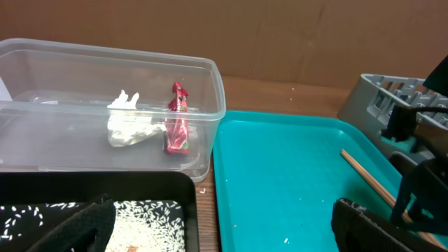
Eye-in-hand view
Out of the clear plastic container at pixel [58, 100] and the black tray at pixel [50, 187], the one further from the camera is the clear plastic container.
